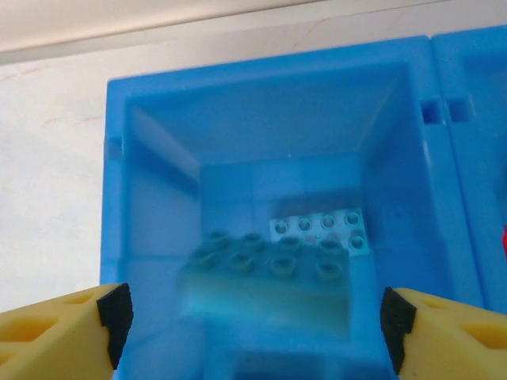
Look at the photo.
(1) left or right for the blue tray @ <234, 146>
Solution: Left, that's it.
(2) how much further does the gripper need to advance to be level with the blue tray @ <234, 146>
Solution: I'd say 137mm.
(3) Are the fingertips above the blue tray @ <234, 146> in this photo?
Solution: No.
